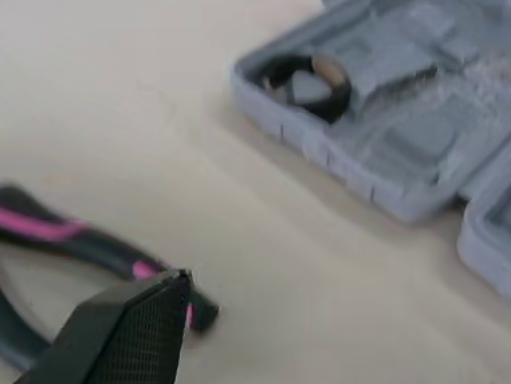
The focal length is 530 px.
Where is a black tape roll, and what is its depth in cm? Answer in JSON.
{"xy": [278, 73], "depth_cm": 26.2}
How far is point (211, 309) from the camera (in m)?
0.19
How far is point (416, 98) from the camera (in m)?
0.27
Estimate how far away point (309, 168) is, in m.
0.24
